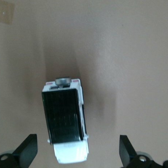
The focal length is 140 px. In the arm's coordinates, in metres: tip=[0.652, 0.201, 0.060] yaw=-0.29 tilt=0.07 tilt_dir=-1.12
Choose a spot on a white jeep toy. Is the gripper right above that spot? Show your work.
White jeep toy: pixel (65, 121)
Going straight down, the gripper lands at: (79, 131)
Gap right in the picture: about -0.018 m
Gap up in the picture: about 0.014 m
Picture right, in the arm's axes = (cos(yaw), sin(yaw)) = (cos(-0.29), sin(-0.29)) = (0.958, -0.286)
Picture up, in the arm's axes = (-sin(yaw), cos(yaw)) = (0.286, 0.958)
Move = gap right * picture right + gap up * picture up = -0.018 * (0.958, -0.286) + 0.014 * (0.286, 0.958) = (-0.013, 0.019) m
Goal = tip + move = (0.652, 0.201) + (-0.013, 0.019) = (0.639, 0.220) m
Distance to move = sqrt((-0.013)^2 + 0.019^2) = 0.023 m
Lined up (within 0.02 m)? 0.023 >= 0.02, so no
